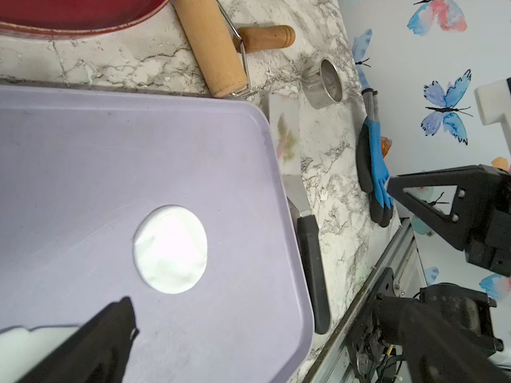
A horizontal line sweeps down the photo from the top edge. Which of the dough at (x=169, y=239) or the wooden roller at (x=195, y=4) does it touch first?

the wooden roller

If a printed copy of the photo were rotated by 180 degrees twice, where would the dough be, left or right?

left

